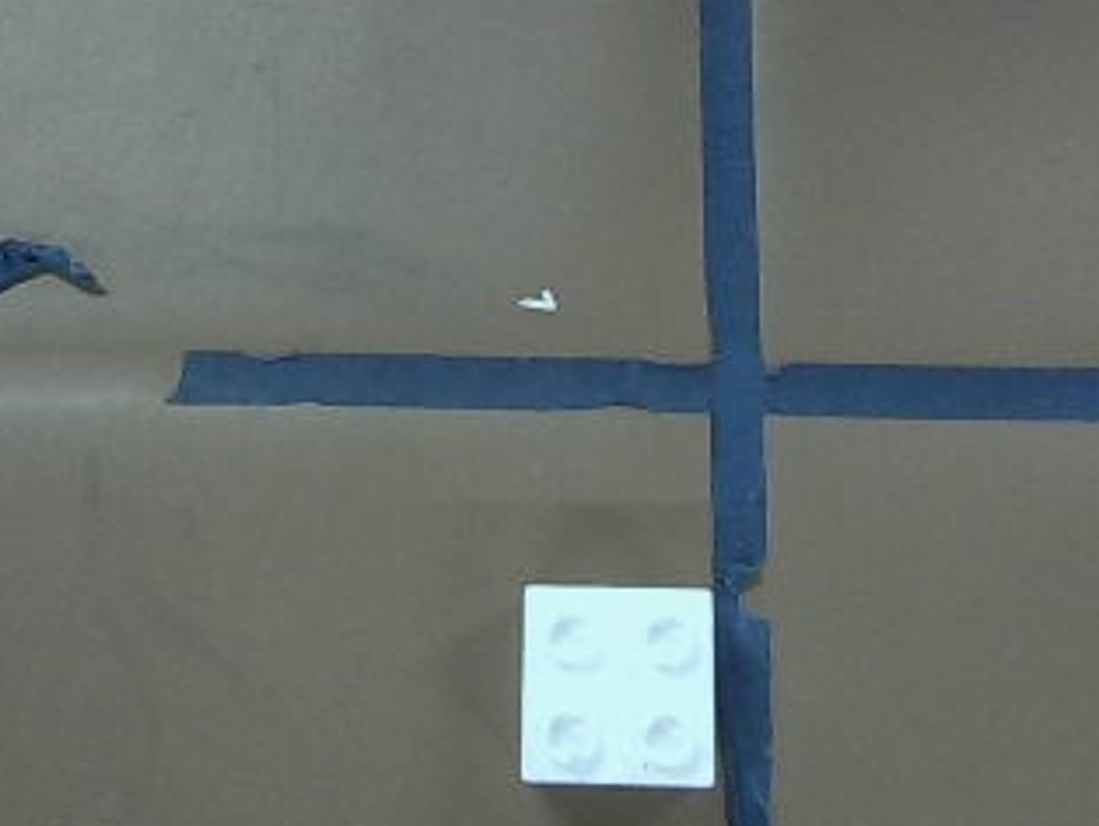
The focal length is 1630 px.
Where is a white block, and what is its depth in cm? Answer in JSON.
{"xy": [614, 698], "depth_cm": 26.8}
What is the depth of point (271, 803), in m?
0.285
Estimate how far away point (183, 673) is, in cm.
29.1
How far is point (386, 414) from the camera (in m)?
0.302
